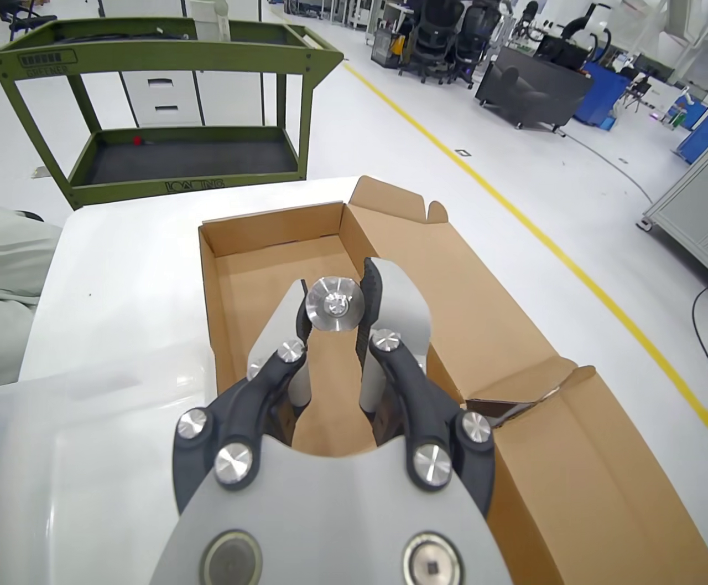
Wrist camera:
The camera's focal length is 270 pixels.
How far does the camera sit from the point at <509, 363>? approximately 33.8 cm
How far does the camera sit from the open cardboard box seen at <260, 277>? approximately 39.1 cm
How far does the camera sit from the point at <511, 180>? approximately 202.8 cm
